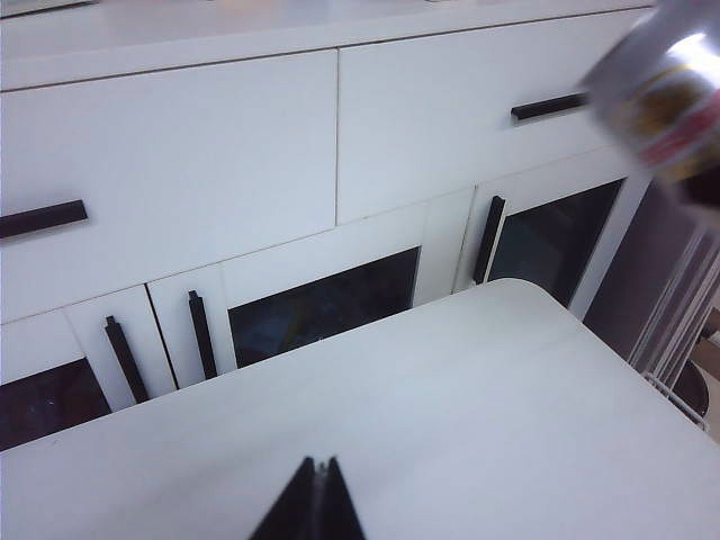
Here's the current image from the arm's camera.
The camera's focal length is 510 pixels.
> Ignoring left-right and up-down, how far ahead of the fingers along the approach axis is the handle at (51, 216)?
291 millimeters
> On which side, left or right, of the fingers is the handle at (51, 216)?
Left
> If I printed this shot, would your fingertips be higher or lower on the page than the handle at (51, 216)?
Lower
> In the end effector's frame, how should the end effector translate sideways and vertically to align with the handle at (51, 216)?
Left by 233 millimeters, down by 72 millimeters
